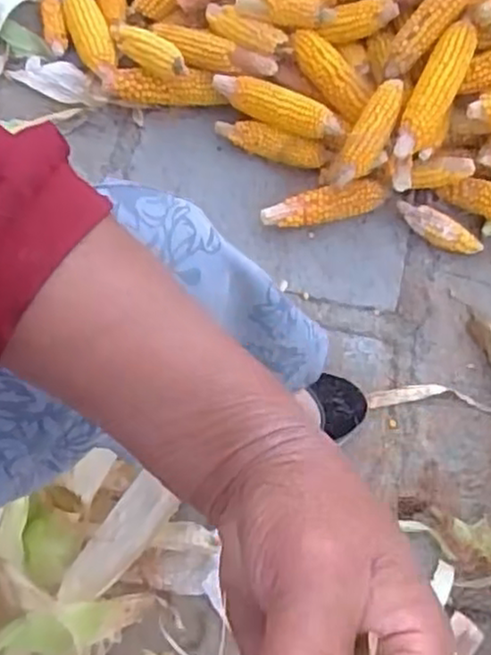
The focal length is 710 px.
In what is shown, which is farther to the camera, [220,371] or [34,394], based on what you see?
[34,394]

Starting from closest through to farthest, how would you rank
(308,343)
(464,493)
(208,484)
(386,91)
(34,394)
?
(208,484) < (34,394) < (308,343) < (464,493) < (386,91)

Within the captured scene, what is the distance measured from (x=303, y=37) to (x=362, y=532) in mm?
810

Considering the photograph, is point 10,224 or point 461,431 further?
point 461,431

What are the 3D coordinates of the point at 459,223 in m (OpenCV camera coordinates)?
(0.267, -0.130, 0.881)

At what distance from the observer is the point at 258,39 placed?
0.910 m

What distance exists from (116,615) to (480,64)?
742mm

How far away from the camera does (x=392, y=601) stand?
210 millimetres

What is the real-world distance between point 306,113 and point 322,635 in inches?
30.61

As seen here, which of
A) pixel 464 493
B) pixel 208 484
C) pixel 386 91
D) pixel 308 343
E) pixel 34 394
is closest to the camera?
pixel 208 484

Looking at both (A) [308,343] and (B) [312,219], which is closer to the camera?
(A) [308,343]

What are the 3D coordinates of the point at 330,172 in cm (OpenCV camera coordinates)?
(10.7, -19.4, 88.4)

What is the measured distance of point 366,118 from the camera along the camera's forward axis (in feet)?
2.771

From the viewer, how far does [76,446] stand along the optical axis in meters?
0.429

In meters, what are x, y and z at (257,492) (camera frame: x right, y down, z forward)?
(0.004, 0.053, 0.232)

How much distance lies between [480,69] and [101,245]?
0.737 m

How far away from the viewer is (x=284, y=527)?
213mm

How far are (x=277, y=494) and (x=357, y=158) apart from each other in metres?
0.674

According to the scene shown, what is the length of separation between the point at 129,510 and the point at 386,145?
51.7cm

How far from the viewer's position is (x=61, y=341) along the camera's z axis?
274 mm

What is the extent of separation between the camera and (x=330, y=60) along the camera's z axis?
887 millimetres

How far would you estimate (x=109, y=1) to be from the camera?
3.255ft

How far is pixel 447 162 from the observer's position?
870 millimetres
